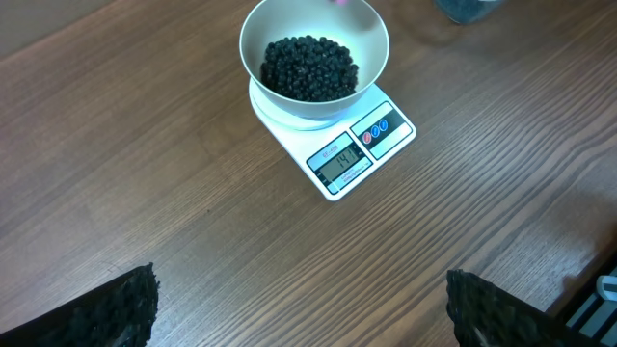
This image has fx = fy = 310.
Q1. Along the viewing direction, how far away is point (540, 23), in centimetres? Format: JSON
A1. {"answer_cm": 49.0}

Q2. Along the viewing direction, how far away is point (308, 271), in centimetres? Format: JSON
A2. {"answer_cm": 36.8}

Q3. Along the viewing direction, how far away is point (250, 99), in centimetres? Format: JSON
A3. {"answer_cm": 43.9}

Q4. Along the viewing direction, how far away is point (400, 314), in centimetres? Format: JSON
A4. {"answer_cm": 35.5}

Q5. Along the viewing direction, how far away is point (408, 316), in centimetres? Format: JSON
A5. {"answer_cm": 35.4}

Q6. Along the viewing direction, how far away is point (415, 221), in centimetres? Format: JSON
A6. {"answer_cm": 38.9}

